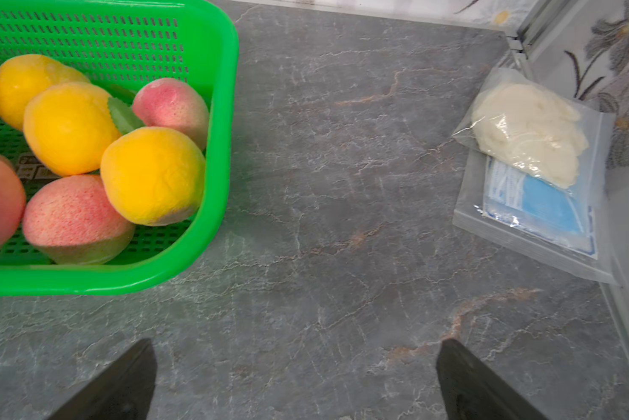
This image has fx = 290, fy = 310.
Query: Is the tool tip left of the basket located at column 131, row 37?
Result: No.
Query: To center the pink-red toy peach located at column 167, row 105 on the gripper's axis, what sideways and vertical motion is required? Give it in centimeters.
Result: Left by 11.5 cm, up by 3.9 cm.
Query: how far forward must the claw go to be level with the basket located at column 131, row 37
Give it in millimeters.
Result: 276 mm.
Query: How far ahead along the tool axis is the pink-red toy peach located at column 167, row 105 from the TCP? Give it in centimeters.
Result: 20.1 cm.
